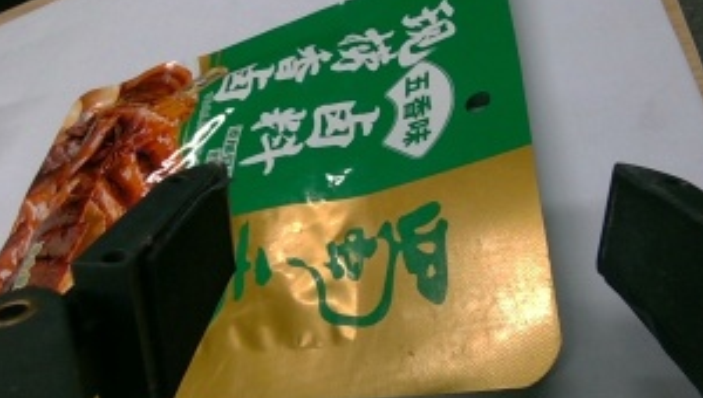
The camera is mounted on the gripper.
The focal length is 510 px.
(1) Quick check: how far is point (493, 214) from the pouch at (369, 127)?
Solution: My estimate is 2.3 inches.
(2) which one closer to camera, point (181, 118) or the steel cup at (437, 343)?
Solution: There isn't a steel cup in this view.
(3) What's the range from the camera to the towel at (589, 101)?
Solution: I can't tell, because I don't see any towel.
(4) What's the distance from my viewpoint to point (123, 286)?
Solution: It's 2.7 inches away.
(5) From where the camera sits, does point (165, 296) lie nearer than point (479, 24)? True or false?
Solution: True.
